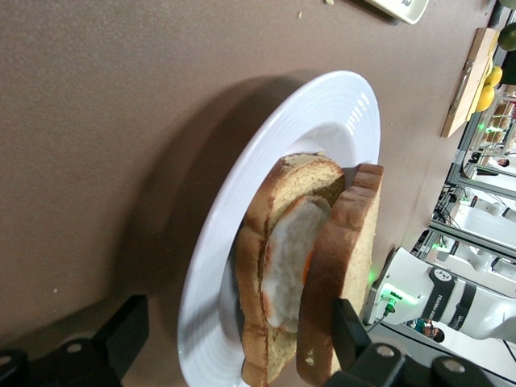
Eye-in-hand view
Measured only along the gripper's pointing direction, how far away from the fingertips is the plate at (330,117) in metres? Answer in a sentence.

In the gripper's forward direction, the gap from the tips to the plate at (330,117) measures 0.026 metres.

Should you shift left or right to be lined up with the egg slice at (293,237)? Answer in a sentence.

In the photo, the egg slice at (293,237) is found to the right of the gripper.

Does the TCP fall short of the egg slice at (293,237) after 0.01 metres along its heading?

Yes.

